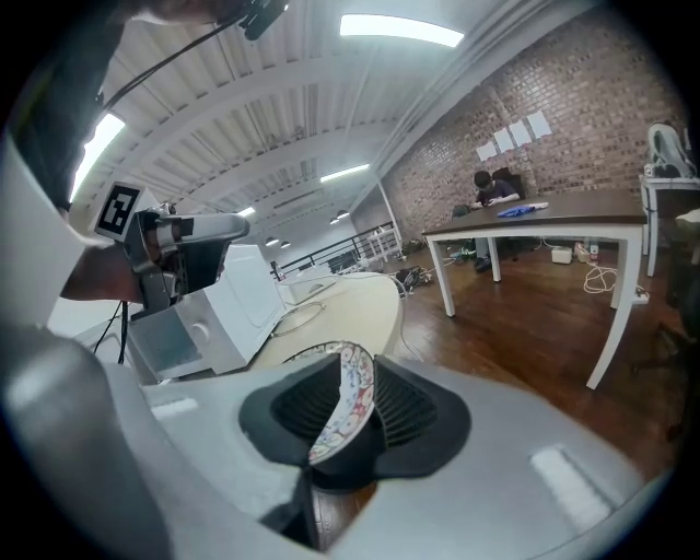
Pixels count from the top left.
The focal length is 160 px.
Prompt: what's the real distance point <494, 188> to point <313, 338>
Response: approx. 2.36 m

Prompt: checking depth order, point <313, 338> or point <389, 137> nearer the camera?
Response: point <313, 338>

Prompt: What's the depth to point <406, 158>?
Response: approx. 3.26 m

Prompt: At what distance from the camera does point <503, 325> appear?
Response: approx. 0.89 m

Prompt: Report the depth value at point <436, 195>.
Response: approx. 3.02 m

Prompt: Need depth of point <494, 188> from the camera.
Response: approx. 1.47 m

